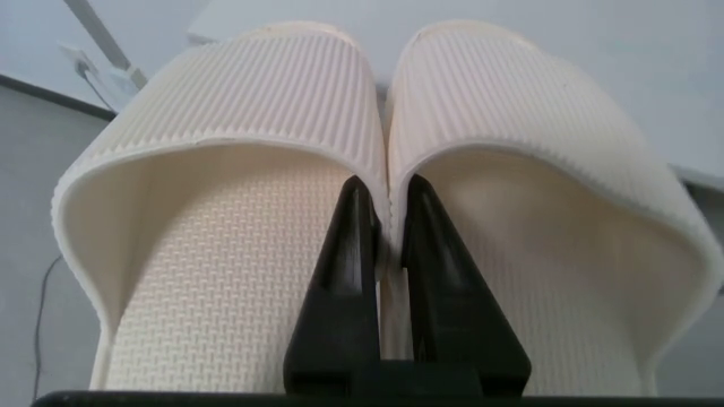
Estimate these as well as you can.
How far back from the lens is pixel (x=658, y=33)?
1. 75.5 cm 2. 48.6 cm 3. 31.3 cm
3.
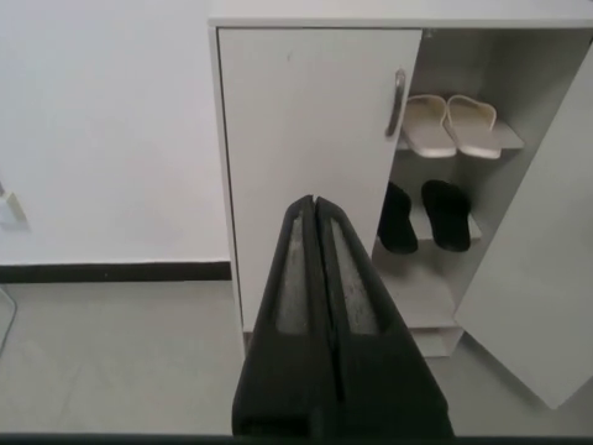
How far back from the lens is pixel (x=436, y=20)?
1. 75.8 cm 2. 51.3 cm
2.
